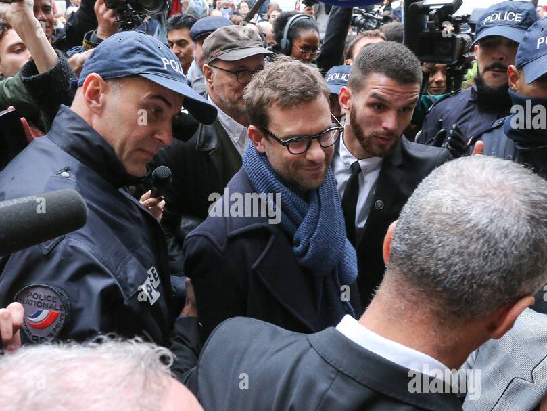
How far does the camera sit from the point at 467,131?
3442mm

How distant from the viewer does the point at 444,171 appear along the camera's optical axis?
1389mm

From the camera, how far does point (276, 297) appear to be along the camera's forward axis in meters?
2.00

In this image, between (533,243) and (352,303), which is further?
(352,303)

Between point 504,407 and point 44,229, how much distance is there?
4.58ft

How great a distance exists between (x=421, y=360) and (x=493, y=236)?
317 mm

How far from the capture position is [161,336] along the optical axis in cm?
185

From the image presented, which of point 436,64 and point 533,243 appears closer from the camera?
point 533,243

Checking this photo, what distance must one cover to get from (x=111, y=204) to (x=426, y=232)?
107 centimetres

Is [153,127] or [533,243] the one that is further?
[153,127]

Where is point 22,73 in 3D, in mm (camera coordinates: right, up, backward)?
(-1142, 598, -2373)

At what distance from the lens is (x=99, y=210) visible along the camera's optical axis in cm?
170

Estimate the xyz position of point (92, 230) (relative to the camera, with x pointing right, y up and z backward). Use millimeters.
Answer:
(-566, -79, -1611)

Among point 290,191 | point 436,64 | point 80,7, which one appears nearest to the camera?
point 290,191

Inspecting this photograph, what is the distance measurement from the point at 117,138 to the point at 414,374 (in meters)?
1.29

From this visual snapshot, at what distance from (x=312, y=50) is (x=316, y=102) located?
8.68 feet

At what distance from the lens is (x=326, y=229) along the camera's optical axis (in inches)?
82.9

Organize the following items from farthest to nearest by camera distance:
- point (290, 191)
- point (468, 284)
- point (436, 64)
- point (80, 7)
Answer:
point (436, 64), point (80, 7), point (290, 191), point (468, 284)

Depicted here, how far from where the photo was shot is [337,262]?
215cm

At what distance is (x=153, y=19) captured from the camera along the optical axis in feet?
14.1

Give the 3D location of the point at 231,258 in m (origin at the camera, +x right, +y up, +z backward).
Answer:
(-0.16, -0.21, -2.00)

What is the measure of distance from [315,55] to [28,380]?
4.43 m

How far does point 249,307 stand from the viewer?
200 cm
